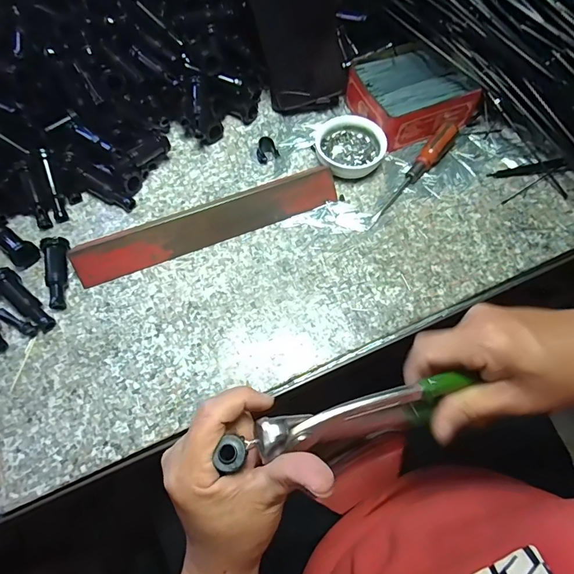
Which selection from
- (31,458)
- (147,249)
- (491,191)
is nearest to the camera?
(31,458)

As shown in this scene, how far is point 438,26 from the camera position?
430 mm

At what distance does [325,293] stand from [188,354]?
0.441ft

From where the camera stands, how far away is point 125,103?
1.395 ft

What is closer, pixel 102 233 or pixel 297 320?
pixel 297 320

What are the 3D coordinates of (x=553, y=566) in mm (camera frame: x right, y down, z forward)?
(140, 147, 209)

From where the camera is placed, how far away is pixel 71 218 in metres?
0.410

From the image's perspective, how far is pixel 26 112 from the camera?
1.356 ft

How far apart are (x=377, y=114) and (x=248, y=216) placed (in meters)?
0.178

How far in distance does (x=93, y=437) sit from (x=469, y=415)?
0.914 feet

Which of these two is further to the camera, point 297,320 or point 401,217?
point 401,217

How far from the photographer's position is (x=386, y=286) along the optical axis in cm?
37.4

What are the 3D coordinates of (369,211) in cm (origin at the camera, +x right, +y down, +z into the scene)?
(8.5, -7.9, 41.2)

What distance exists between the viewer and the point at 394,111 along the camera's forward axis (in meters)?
0.429

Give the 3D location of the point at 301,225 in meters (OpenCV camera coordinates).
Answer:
(0.015, -0.063, 0.405)

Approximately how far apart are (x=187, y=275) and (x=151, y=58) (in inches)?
9.65

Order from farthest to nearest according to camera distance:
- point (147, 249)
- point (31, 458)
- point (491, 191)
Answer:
point (491, 191)
point (147, 249)
point (31, 458)

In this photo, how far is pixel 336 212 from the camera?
41.1 centimetres

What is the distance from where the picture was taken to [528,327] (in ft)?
0.764

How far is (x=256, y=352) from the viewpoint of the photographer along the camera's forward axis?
0.346m

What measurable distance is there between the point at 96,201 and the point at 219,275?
0.530ft

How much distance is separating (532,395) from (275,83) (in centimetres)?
39.6
